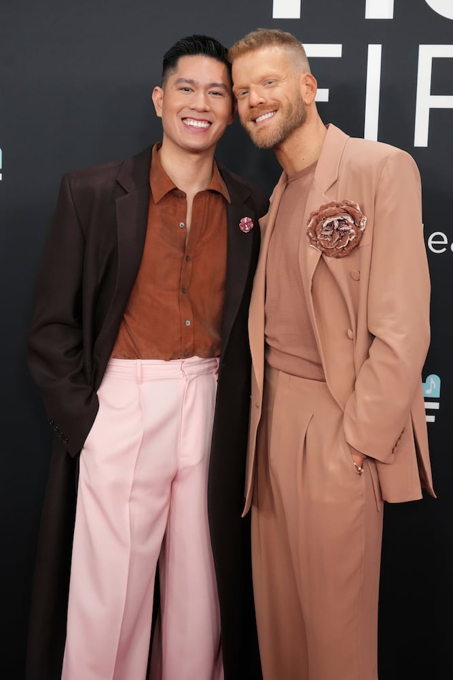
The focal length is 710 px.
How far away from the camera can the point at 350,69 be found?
9.00 feet

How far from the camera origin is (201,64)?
94.3 inches

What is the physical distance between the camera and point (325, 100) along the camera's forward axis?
109 inches

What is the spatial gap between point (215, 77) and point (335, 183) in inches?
22.8

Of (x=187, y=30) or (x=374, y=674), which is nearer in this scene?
(x=374, y=674)

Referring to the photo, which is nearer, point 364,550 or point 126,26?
point 364,550

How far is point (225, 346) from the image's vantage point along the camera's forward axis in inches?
95.6

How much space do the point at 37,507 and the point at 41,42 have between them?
1.88 metres

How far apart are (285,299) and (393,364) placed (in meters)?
0.45

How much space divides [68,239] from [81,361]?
415 mm

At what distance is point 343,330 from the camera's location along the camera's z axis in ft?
7.21

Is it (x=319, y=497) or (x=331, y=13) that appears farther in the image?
(x=331, y=13)

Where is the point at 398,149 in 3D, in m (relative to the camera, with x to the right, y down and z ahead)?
(0.52, -0.57, 2.13)

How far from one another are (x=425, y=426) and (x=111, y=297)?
113 cm

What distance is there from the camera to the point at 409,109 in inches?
108

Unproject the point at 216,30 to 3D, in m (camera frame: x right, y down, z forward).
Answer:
(-0.04, -1.21, 2.77)

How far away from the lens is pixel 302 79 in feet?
7.72

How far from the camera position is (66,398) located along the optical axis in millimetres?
2359

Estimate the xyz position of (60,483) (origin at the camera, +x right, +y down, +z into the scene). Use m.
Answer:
(-0.58, 0.51, 2.50)

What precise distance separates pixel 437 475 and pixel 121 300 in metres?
1.50

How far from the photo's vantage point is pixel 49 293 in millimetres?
2422
